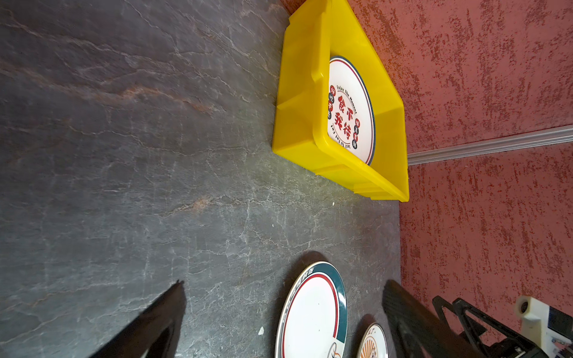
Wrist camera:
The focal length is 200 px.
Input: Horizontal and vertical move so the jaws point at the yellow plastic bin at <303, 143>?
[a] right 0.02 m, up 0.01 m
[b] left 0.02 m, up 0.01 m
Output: a
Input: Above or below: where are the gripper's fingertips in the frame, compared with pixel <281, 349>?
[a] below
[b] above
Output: b
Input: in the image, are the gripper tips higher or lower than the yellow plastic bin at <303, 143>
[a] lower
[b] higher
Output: a
